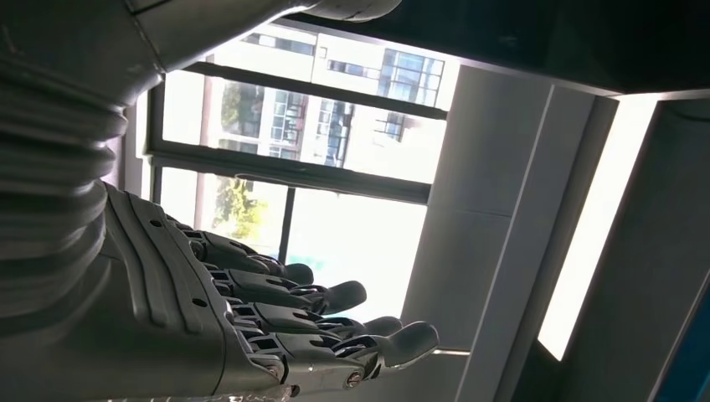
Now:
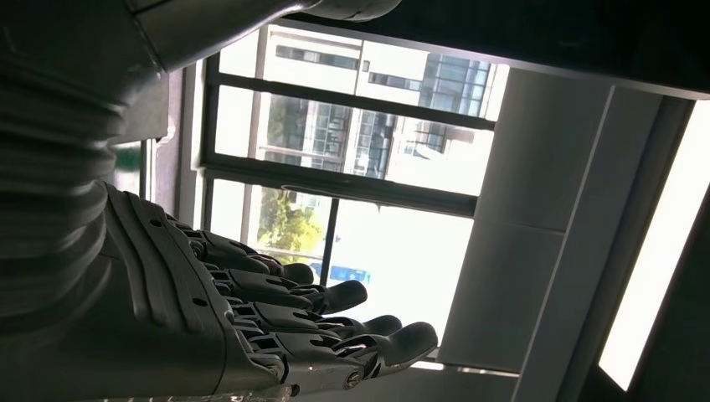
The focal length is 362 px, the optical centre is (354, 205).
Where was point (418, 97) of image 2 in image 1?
[376, 86]
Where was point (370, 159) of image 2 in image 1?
[329, 147]
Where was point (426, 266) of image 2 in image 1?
[383, 253]
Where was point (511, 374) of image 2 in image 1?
[462, 353]
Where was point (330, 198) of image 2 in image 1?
[286, 187]
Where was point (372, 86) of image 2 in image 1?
[330, 73]
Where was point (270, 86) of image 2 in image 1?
[222, 71]
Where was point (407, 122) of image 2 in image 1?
[365, 111]
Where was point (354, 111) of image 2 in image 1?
[312, 99]
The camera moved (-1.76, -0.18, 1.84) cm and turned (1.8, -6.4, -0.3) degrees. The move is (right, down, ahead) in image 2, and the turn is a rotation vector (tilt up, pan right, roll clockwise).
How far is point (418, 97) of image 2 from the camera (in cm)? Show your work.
Same point in image 1: (376, 86)
Lens distortion: small
Corrected for the turn = (376, 86) rotated by (-1.8, 6.4, 0.3) degrees = (417, 97)
Parallax in x = 417 - 418 = -1 px, too small to triangulate
Depth ≈ 280.5 cm
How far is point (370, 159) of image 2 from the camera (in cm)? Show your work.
Same point in image 1: (329, 147)
Lens distortion: small
Corrected for the turn = (329, 147) rotated by (-1.8, 6.4, 0.3) degrees = (370, 159)
Parallax in x = 370 - 370 = 0 px, too small to triangulate
Depth ≈ 298.2 cm
